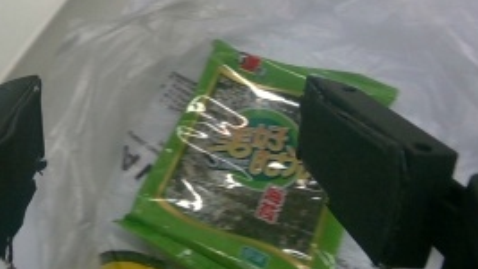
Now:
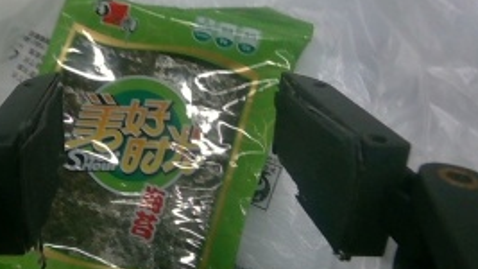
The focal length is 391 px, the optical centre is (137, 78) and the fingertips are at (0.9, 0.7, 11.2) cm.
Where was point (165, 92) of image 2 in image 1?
[285, 121]
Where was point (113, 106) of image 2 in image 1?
[244, 127]
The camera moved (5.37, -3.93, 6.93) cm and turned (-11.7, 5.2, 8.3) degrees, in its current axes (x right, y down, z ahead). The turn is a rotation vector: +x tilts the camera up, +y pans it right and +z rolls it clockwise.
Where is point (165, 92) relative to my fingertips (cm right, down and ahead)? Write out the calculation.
Match in image 1: (285, 121)
Lens distortion: small
Without the rotation = (285, 121) rotated by (11.7, -5.2, -8.3) degrees = (245, 22)
Shift in x = 245 − 165 = 80 px
Pixels from centre = 245 − 137 = 108 px
Depth = (focal length × move right − pixels from centre × move ahead) / shift = (391 × 5.37 − 108 × 6.93) / 80 = (2099.67 − 748.44) / 80 = 1351.23 / 80 = 16.9 cm
Right of the camera = (x − centre x) × depth / focal length = (165 − 137) × 16.9 / 391 = 1.2 cm
Down from the camera = (y − centre y) × depth / focal length = (92 − 78) × 16.9 / 391 = 0.6 cm
Offset = (right, down, depth) − fingertips = (1.2, 0.6, 16.9) − (0.9, 0.7, 11.2) = (0.3, -0.1, 5.7) cm
If I closed now, would that point be between the fingertips? no
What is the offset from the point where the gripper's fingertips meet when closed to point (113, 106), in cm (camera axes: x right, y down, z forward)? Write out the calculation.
Match in image 1: (244, 127)
Lens distortion: small
Without the rotation = (244, 127) rotated by (11.7, -5.2, -8.3) degrees = (207, 34)
Shift in x = 207 − 113 = 94 px
Pixels from centre = 207 − 137 = 70 px
Depth = (focal length × move right − pixels from centre × move ahead) / shift = (391 × 5.37 − 70 × 6.93) / 94 = (2099.67 − 485.1) / 94 = 1614.57 / 94 = 17.2 cm
Right of the camera = (x − centre x) × depth / focal length = (113 − 137) × 17.2 / 391 = -1.1 cm
Down from the camera = (y − centre y) × depth / focal length = (106 − 78) × 17.2 / 391 = 1.2 cm
Offset = (right, down, depth) − fingertips = (-1.1, 1.2, 17.2) − (0.9, 0.7, 11.2) = (-2.0, 0.5, 6.0) cm
If I closed now, would that point be between the fingertips? no
